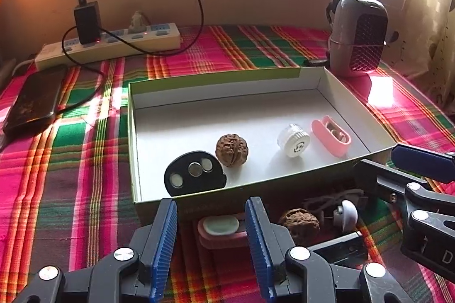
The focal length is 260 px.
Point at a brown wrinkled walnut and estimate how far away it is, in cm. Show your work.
Pixel: (231, 151)
Opposite edges: (215, 150), (248, 150)
Size in pixels = 248 - 215 = 33 px
Physical size ≈ 2.7 cm
Depth = focal length · physical size / size in pixels = 260 · 2.7 / 33 = 21.3 cm
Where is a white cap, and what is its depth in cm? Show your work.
Pixel: (293, 139)
Opposite edges: (283, 150), (303, 130)
Size in pixels = √((303 - 283)² + (150 - 130)²) = 28 px
Physical size ≈ 2.5 cm
Depth = focal length · physical size / size in pixels = 260 · 2.5 / 28 = 23.2 cm
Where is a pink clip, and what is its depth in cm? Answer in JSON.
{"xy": [328, 132], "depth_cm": 23.4}
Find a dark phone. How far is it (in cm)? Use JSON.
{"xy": [33, 111], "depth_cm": 25.4}
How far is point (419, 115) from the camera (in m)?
0.30
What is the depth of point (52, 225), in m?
0.17
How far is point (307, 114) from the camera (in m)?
0.28
